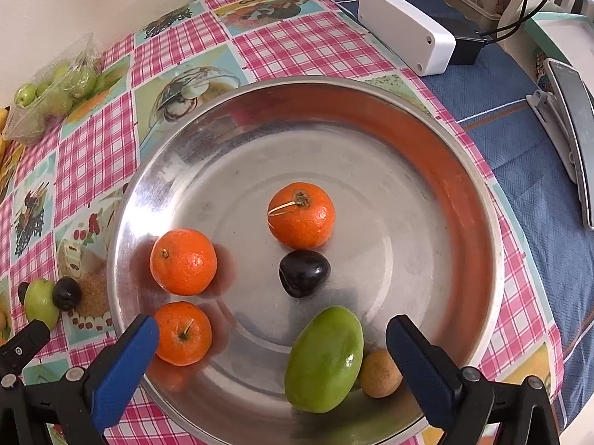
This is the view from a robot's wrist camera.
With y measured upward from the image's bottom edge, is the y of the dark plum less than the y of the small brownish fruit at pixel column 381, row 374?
no

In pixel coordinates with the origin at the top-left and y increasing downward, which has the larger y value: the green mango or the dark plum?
the green mango

